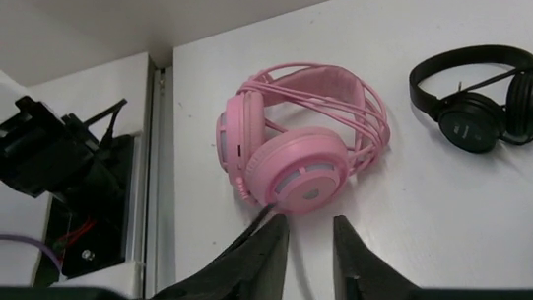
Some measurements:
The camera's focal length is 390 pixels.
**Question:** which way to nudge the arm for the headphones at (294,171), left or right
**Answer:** The answer is left.

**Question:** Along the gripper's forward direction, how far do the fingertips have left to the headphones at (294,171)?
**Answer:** Roughly 149 millimeters ahead of the tips.

